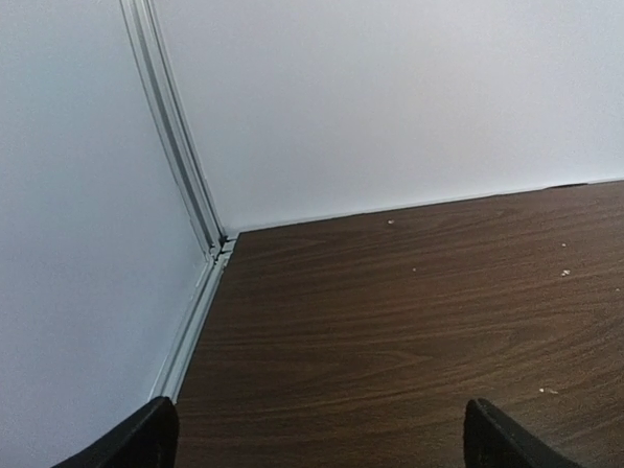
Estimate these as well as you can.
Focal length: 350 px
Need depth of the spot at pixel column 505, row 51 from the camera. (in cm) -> 35.9
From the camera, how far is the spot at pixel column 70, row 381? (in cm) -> 20.7
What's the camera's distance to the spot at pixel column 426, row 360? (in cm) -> 24.1
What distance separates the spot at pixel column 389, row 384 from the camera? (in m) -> 0.231
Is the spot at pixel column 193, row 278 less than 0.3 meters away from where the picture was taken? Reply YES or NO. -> NO
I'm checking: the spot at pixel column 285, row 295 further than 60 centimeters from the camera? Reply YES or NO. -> NO
